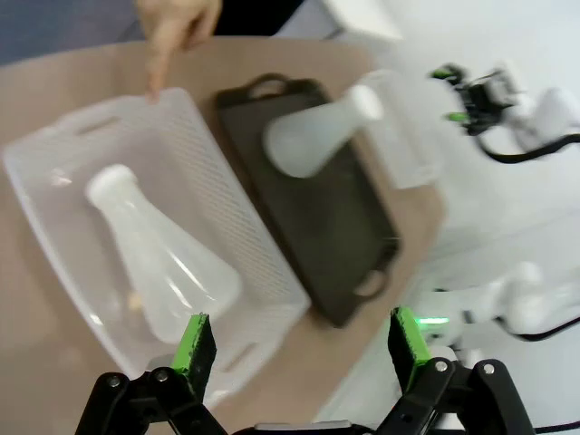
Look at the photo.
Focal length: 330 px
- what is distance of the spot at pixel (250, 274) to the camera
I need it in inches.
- It's 15.8 inches away.
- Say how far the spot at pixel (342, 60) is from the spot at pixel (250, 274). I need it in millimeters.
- Close to 646 millimeters.
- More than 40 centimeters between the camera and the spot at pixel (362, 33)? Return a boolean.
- true
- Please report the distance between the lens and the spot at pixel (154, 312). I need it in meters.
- Maybe 0.275 meters.
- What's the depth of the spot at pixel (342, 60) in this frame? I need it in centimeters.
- Roughly 78.3 centimeters from the viewpoint.
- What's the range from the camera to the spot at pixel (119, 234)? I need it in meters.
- 0.277 meters or so.
